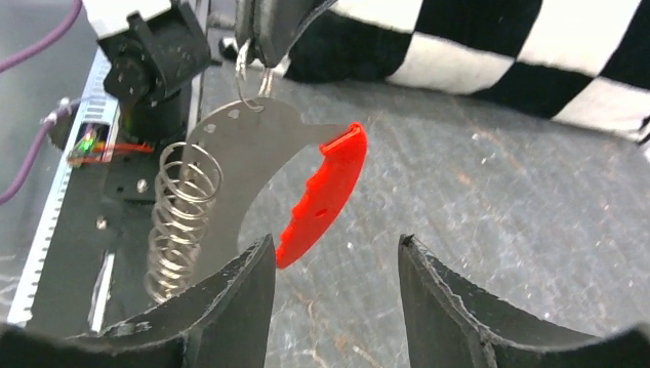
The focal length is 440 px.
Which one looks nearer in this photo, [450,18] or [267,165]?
[267,165]

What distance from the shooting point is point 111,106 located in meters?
0.518

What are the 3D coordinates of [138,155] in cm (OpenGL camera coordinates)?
(-19.4, 3.0, -47.0)

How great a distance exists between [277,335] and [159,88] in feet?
0.793

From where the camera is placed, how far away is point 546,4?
54.0 centimetres

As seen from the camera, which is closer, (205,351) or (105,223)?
(205,351)

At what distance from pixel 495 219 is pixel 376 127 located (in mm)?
194

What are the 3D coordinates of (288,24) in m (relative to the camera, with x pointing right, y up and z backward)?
(-0.012, 0.052, -0.146)

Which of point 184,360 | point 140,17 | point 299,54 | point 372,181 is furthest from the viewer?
point 299,54

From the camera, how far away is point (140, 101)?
419 millimetres

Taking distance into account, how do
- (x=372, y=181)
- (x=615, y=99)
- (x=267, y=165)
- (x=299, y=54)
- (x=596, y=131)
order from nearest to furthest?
(x=267, y=165), (x=372, y=181), (x=299, y=54), (x=615, y=99), (x=596, y=131)

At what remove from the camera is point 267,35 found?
138 millimetres

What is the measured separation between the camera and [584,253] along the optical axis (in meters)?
0.534

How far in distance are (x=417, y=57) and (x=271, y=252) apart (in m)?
0.489

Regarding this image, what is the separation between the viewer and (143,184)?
443 mm

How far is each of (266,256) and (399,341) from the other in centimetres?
31.9

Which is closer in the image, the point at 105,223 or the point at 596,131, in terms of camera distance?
the point at 105,223

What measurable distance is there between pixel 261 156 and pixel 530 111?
2.090 ft

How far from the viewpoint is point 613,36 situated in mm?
583

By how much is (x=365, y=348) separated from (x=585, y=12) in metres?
0.498

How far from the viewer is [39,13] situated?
0.591 meters

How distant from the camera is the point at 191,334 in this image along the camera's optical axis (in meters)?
0.070

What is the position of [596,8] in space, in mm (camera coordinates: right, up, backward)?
(347, 224, -556)
